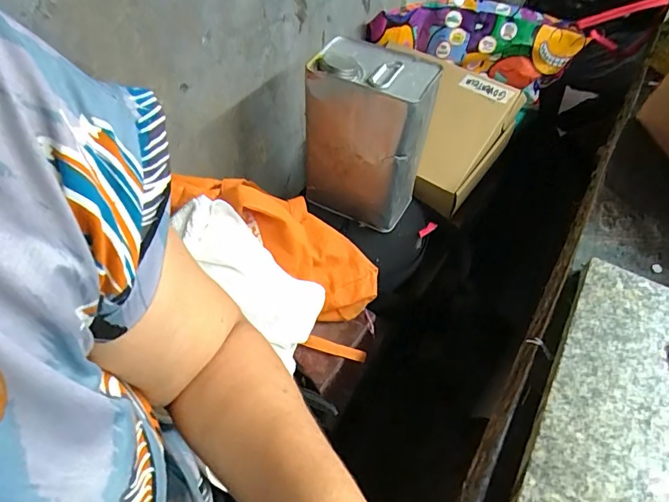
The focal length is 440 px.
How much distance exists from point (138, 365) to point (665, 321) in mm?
384

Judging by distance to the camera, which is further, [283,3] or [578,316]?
[283,3]

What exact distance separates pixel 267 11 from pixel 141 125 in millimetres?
477

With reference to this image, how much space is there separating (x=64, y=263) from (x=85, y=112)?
6.5 centimetres

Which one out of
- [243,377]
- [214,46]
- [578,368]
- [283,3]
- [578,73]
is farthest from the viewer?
[578,73]

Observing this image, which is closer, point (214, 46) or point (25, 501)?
point (25, 501)

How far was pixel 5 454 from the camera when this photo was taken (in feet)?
0.553

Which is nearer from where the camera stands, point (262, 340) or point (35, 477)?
point (35, 477)

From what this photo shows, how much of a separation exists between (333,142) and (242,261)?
207mm

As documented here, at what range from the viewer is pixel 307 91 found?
1.882 feet

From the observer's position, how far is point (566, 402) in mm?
302

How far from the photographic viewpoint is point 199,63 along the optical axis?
0.565 meters

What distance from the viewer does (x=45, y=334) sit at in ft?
0.587

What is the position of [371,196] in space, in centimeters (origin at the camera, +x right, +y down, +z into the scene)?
(5.3, -7.8, 64.1)

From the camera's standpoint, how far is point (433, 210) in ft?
2.429

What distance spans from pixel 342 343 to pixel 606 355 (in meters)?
0.336

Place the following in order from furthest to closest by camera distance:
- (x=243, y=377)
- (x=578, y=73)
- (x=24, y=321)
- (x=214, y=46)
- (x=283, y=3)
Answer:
(x=578, y=73)
(x=283, y=3)
(x=214, y=46)
(x=243, y=377)
(x=24, y=321)

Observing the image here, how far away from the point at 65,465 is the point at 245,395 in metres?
0.104

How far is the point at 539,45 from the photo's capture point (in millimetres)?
798

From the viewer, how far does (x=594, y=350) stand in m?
0.328

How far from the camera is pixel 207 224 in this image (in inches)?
17.68

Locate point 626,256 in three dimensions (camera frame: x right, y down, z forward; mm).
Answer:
(274, 6, 414)

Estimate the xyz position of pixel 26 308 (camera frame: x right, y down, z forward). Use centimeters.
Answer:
(-11.7, 2.2, 16.7)
